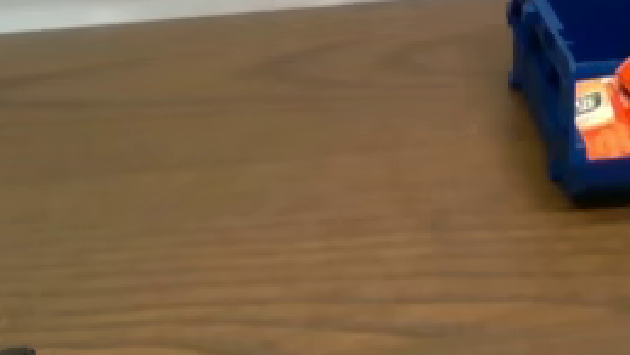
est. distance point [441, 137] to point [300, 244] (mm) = 114
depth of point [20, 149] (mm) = 488
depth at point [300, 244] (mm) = 388
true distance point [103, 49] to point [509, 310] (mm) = 379
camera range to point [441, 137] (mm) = 449
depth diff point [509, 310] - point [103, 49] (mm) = -256
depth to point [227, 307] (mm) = 359
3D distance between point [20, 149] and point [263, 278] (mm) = 199
